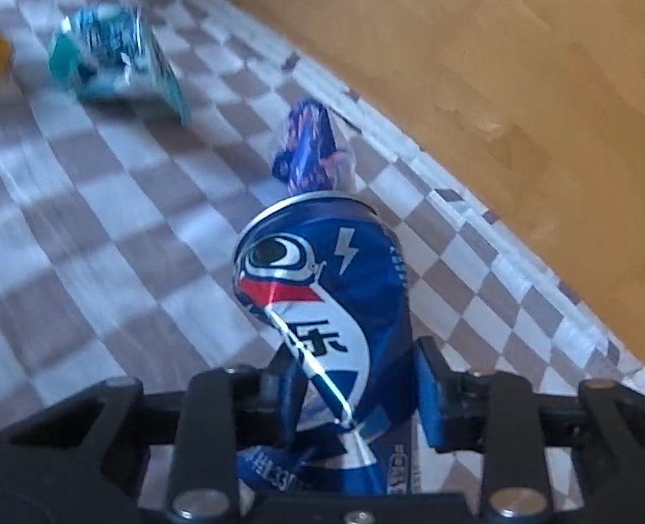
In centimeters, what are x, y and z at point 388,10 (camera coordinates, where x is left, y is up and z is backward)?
(-5.6, 22.1, -43.7)

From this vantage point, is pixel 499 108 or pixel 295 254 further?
pixel 499 108

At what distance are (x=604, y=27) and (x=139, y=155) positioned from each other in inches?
13.91

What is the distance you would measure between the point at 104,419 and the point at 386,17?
442 millimetres

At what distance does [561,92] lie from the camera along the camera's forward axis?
15.21 inches

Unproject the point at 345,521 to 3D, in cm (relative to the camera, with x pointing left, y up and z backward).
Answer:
(-0.2, -3.0, -5.8)

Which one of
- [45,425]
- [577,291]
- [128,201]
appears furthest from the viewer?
[577,291]

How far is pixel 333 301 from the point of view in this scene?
0.434 ft

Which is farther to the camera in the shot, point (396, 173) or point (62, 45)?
point (396, 173)

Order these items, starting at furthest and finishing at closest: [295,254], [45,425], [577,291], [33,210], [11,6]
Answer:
1. [577,291]
2. [11,6]
3. [33,210]
4. [295,254]
5. [45,425]

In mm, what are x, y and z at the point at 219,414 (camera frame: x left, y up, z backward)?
(16, -24, -81)

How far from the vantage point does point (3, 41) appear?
266mm

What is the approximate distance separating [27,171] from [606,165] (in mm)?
406

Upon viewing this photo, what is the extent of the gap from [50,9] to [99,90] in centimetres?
14.3

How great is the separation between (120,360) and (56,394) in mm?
34

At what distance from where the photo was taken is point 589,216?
0.404m

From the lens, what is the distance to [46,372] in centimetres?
18.4

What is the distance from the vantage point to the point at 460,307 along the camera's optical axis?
37.9 cm

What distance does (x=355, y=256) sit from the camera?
14.3 cm

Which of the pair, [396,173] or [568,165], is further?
[396,173]

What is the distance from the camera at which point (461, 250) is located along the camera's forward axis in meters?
0.426

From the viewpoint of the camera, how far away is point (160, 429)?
9.3 centimetres

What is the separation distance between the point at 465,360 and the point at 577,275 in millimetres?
158
